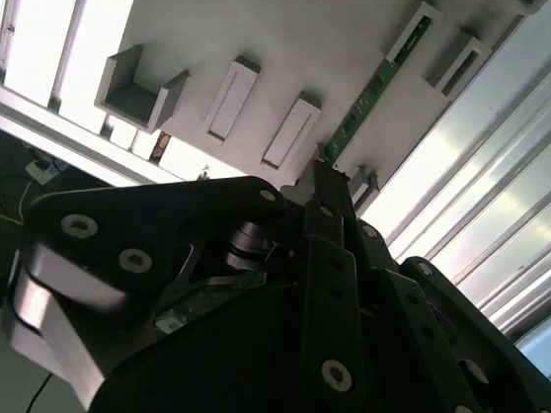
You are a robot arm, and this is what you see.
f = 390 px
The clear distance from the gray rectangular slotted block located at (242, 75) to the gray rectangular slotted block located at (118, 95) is 0.020 m.
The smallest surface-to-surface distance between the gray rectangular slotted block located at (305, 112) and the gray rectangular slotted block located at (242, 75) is 0.028 m.
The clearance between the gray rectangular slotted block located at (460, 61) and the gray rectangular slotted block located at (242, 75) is 0.107 m.
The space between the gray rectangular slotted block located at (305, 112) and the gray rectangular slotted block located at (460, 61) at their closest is 0.069 m.
